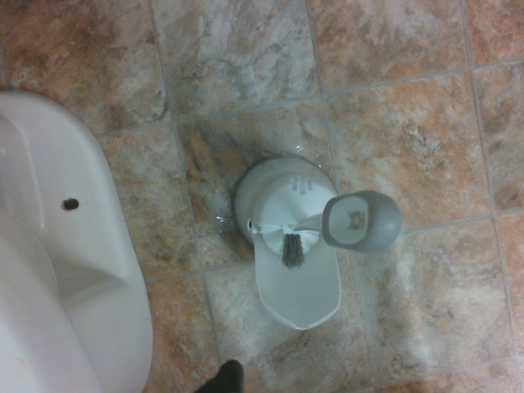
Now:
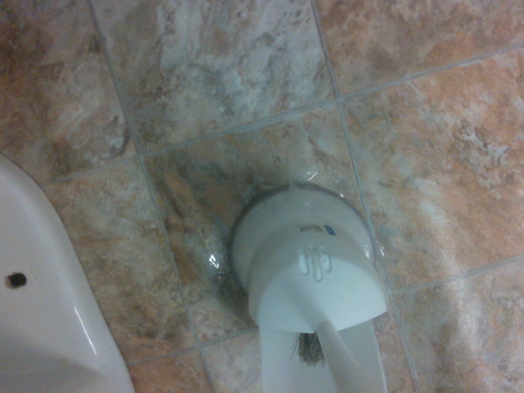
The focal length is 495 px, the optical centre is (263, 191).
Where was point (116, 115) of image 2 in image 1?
[160, 90]
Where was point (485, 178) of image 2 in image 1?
[423, 163]
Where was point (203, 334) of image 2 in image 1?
[206, 261]
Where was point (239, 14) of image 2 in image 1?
[258, 28]
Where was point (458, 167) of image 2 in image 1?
[404, 153]
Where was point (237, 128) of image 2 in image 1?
[248, 108]
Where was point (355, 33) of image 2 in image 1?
[339, 50]
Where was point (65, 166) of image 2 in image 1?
[117, 123]
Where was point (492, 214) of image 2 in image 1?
[426, 190]
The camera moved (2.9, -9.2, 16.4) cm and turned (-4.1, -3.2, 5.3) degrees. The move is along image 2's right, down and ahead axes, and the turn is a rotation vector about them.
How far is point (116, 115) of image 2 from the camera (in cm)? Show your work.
Match in image 1: (160, 90)
Lens distortion: small
Corrected for the turn = (160, 90) rotated by (4.1, 3.2, -5.3) degrees = (177, 63)
Shift in x = 177 − 116 = 61 px
Pixels from centre = 177 − 263 = -86 px
Depth = (focal length × move right − pixels from centre × move ahead) / shift = (495 × 2.9 − (-86) × 16.4) / 61 = (1435.5 − (-1410.4)) / 61 = 2845.9 / 61 = 46.7 cm
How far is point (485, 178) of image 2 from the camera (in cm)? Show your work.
Match in image 1: (423, 163)
Lens distortion: small
Corrected for the turn = (423, 163) rotated by (4.1, 3.2, -5.3) degrees = (450, 110)
Shift in y = 110 − 178 = -68 px
Pixels from centre = 110 − 191 = -81 px
Depth = (focal length × move down − pixels from centre × move ahead) / shift = (495 × (-9.2) − (-81) × 16.4) / (-68) = (-4554 − (-1328.4)) / (-68) = -3225.6 / (-68) = 47.4 cm
